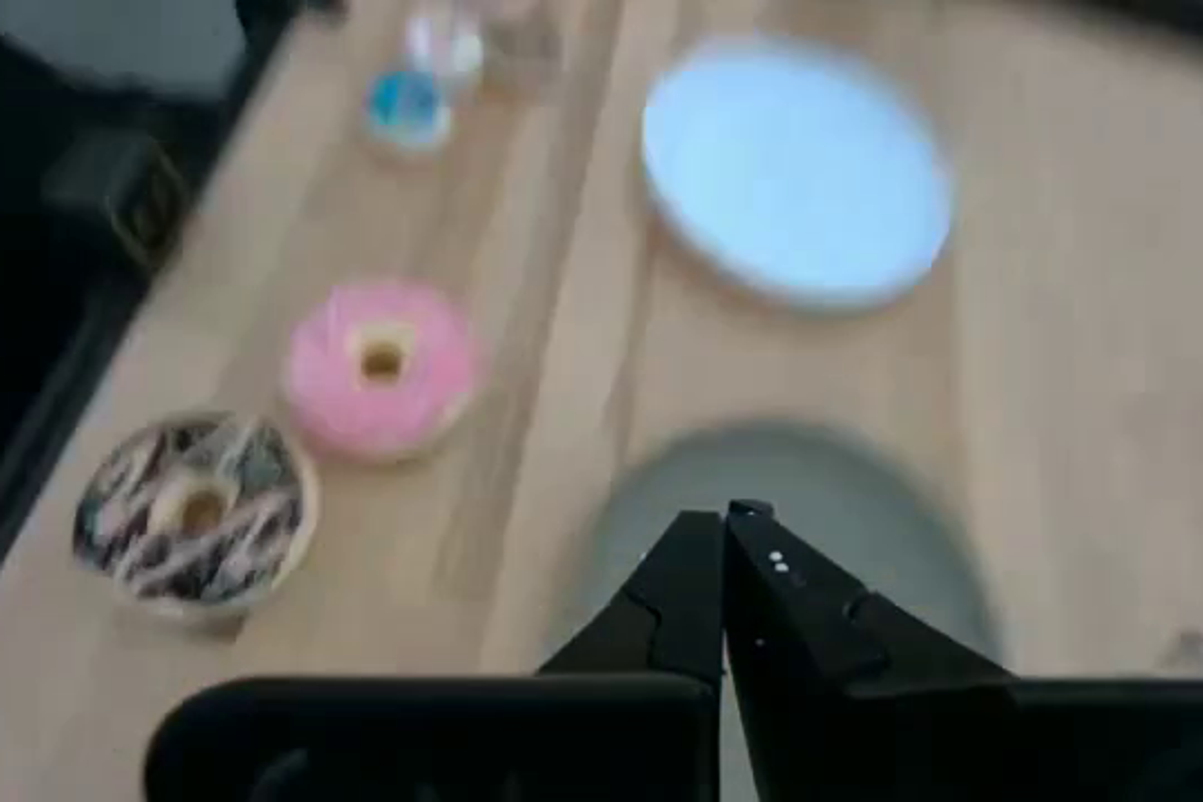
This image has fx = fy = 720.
Let's figure out how wide the pink donut at (382,366) is. (in cm) Answer in a sentence.
=> It measures about 8.1 cm.
Compare the depth of the white plate at (796,179) and the pink donut at (382,366); which is closer to the camera? Tell me briefly.
=> The pink donut.
What depth would a depth sensor at the camera report for the grey plate at (847,502), in cm? Tell me briefly.
=> Looks like 35.3 cm.
